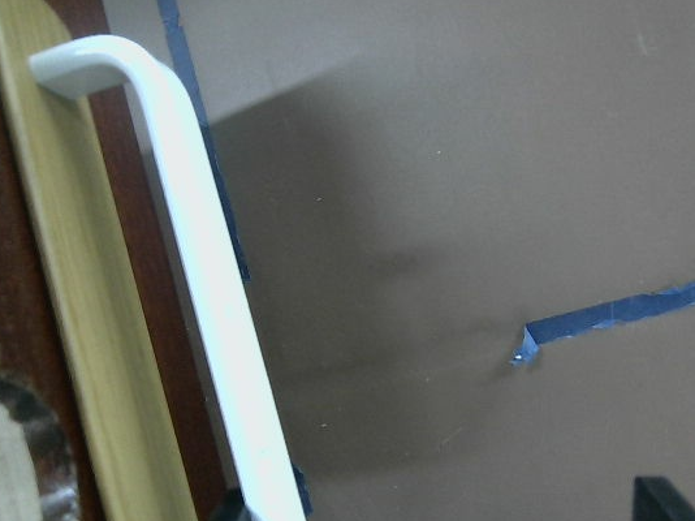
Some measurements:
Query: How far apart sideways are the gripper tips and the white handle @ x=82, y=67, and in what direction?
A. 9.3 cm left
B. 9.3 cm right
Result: A
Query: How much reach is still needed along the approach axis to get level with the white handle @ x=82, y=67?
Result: 0.6 cm
